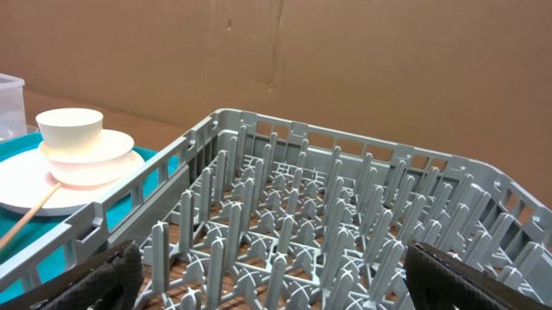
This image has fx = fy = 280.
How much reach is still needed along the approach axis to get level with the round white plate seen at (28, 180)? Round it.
0.24 m
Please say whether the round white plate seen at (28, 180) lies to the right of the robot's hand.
No
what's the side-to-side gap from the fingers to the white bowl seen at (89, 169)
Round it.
Left: 0.25 m
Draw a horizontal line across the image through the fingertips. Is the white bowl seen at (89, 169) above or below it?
Above
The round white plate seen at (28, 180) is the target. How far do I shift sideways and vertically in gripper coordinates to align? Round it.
Left: 0.32 m / down: 0.11 m
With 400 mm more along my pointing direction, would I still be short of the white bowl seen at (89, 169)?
No
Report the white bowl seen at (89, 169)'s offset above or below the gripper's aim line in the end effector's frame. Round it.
Down: 0.10 m
